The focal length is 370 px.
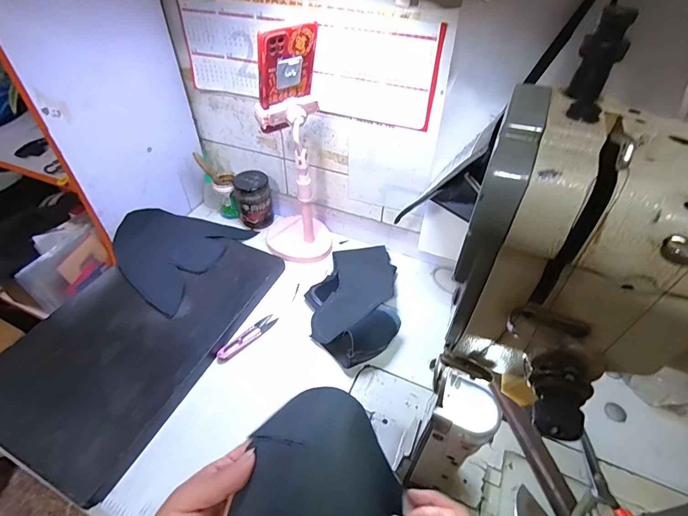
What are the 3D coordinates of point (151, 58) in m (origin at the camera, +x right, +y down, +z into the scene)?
(-0.303, -0.314, 0.575)

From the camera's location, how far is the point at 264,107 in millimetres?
503

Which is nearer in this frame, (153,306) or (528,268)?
(528,268)

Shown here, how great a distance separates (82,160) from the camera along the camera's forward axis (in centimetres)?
53.9

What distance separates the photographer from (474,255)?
0.527 ft

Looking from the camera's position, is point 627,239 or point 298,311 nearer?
point 627,239

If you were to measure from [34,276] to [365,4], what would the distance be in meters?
0.606

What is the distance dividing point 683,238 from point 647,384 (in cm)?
47.6

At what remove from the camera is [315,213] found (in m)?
0.727

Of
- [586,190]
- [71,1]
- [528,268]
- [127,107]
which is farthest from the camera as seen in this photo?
[127,107]

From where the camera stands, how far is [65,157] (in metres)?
0.512

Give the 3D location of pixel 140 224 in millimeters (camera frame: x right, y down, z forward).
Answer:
(-365, -59, 655)

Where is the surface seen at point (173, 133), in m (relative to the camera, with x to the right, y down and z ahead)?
(-0.309, -0.225, 0.660)

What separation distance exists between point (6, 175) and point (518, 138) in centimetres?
135.1

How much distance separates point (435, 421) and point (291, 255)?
1.424ft

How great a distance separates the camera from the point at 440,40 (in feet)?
1.488

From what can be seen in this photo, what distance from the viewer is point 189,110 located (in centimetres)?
67.6

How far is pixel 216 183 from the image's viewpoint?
70.5 cm

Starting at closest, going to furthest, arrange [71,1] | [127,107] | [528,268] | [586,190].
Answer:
[586,190]
[528,268]
[71,1]
[127,107]

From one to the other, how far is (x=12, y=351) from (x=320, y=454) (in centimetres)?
49.4

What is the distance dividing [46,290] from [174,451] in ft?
1.133

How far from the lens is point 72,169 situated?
53.0 centimetres

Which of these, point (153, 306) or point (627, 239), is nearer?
point (627, 239)
